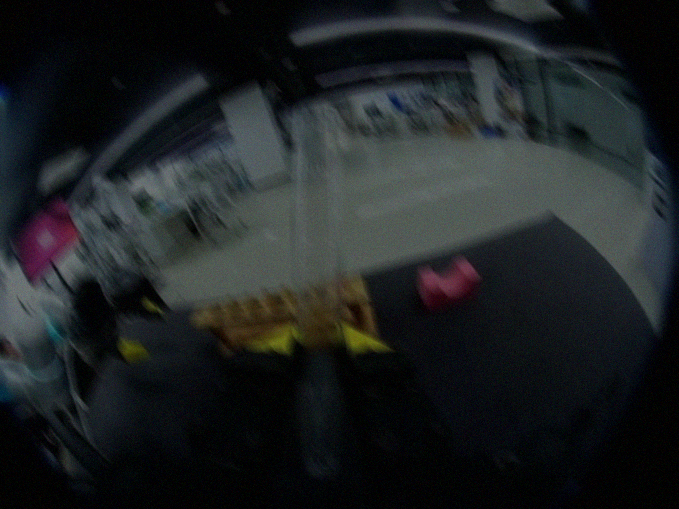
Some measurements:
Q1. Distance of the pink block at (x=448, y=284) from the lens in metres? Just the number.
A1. 0.28

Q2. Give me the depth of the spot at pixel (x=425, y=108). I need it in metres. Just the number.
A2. 5.10

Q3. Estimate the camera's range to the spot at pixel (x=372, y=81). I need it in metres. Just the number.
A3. 5.15

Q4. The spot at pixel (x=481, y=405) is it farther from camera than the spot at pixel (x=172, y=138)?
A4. No.

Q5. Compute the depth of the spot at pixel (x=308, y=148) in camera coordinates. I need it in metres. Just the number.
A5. 0.09

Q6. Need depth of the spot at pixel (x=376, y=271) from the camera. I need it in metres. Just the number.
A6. 0.38

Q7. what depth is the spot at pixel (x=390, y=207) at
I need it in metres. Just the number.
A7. 2.44

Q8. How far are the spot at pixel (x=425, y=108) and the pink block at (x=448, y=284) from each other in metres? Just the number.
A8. 6.86

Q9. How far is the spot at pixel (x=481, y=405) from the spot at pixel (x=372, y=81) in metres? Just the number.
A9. 7.20

